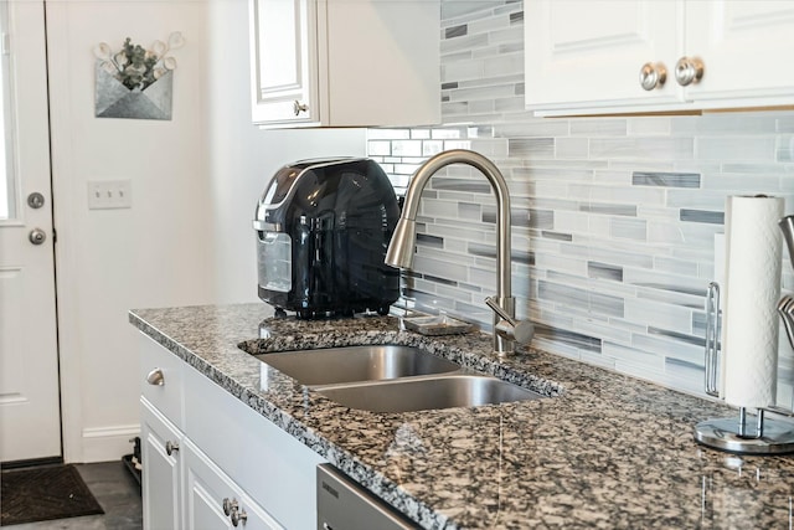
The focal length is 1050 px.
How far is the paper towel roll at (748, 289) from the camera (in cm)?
141.8
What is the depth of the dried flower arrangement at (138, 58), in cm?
423.4
